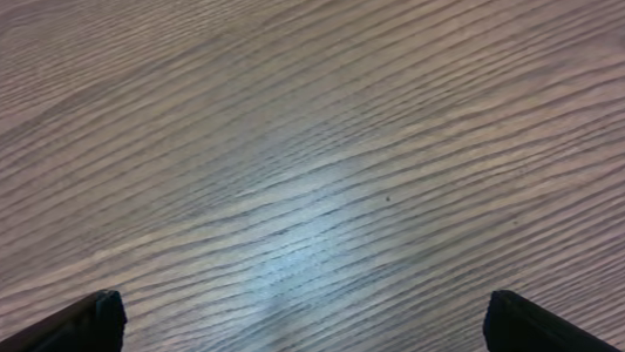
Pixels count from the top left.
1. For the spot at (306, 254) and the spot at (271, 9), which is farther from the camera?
spot at (271, 9)
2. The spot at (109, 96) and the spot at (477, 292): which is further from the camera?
spot at (109, 96)
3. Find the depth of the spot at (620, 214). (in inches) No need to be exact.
8
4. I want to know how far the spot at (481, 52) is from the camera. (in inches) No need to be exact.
10
